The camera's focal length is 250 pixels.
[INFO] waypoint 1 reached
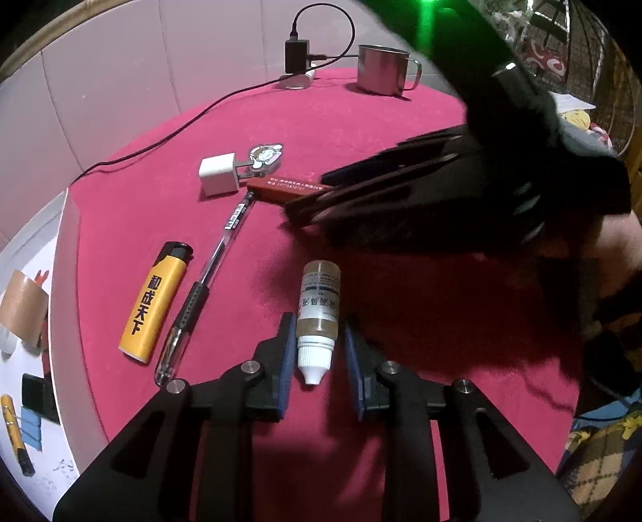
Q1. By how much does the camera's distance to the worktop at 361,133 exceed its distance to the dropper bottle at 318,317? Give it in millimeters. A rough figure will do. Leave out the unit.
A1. 141

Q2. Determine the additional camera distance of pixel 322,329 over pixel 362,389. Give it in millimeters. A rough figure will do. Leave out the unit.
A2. 34

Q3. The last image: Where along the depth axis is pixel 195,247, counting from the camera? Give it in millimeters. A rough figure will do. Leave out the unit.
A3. 155

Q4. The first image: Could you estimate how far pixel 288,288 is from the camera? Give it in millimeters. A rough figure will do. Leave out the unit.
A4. 138

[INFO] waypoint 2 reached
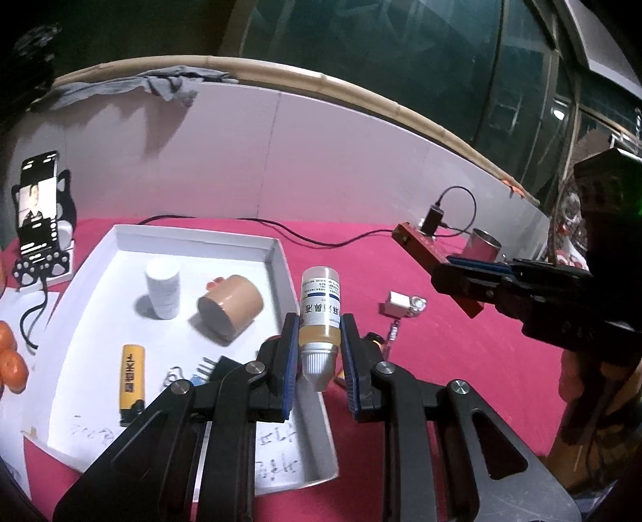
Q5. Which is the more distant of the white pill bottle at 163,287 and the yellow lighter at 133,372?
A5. white pill bottle

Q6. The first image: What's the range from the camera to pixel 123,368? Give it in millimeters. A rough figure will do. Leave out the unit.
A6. 103

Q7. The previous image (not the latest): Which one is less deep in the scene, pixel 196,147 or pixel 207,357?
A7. pixel 207,357

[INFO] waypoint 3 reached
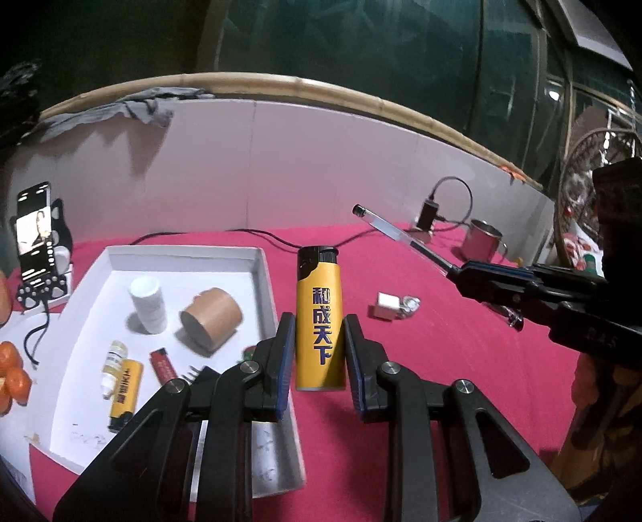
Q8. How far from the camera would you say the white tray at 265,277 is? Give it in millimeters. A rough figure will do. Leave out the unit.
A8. 299

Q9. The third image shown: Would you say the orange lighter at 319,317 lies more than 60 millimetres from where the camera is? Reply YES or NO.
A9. YES

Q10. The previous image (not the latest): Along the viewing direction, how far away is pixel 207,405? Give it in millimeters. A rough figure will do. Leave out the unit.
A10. 63

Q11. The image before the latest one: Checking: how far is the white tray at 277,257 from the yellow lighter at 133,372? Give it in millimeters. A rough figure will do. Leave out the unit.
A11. 230

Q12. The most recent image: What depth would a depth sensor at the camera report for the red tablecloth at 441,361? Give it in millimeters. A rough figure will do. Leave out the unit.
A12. 260

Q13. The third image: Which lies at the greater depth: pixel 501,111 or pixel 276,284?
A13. pixel 501,111

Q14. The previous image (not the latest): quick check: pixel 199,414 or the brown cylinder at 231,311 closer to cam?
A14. pixel 199,414

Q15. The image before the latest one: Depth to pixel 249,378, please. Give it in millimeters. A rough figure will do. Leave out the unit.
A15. 73

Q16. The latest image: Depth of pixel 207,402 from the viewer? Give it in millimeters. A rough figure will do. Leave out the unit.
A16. 64

